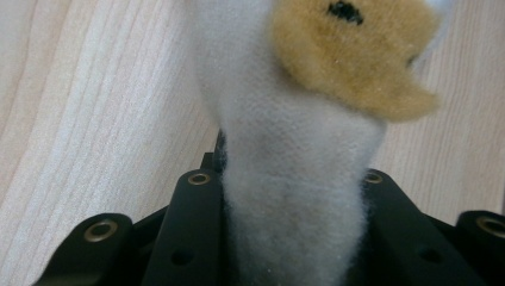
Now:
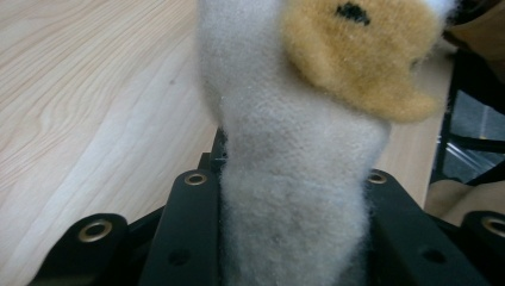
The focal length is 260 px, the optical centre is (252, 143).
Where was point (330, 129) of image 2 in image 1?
moved
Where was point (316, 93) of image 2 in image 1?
moved
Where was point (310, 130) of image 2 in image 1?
moved
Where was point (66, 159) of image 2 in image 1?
out of view
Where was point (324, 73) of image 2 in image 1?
moved
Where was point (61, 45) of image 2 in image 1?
out of view
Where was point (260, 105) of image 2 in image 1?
moved
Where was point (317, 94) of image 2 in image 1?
moved
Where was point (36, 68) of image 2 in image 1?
out of view
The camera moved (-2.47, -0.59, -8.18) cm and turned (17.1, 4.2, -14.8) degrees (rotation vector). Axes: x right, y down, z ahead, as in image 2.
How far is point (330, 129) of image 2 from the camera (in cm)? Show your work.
Same point in image 1: it moved, so can't triangulate
Estimated depth: about 6.5 cm
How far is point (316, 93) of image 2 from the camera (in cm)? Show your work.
Same point in image 1: it moved, so can't triangulate
Estimated depth: about 6.5 cm
